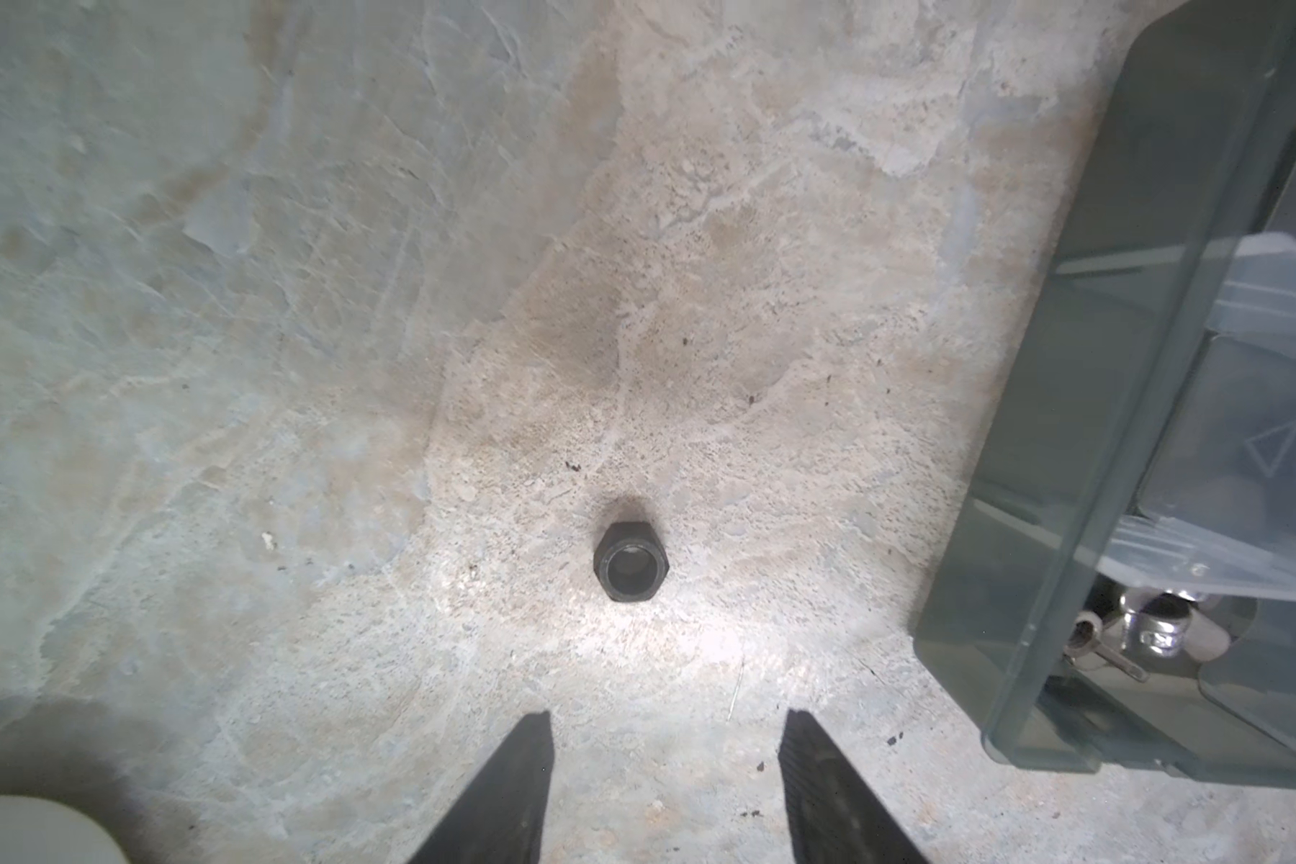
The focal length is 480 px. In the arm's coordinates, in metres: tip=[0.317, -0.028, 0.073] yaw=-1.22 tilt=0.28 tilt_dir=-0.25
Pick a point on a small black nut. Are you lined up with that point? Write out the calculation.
Small black nut: at (631, 559)
Going straight down, the gripper lands at: (635, 594)
Gap right in the picture ≈ -0.001 m
Gap up in the picture ≈ 0.009 m
Picture right, in the arm's axes = (cos(yaw), sin(yaw)) = (cos(-1.22), sin(-1.22)) = (0.344, -0.939)
Picture up, in the arm's axes = (-sin(yaw), cos(yaw)) = (0.939, 0.344)
Move = gap right × picture right + gap up × picture up = -0.001 × (0.344, -0.939) + 0.009 × (0.939, 0.344) = (0.008, 0.004) m
Goal = tip + move = (0.317, -0.028) + (0.008, 0.004) = (0.325, -0.024) m
Length of the move = √(0.008² + 0.004²) = 0.009 m
Lined up (within 0.02 m)? 0.009 < 0.02, so yes
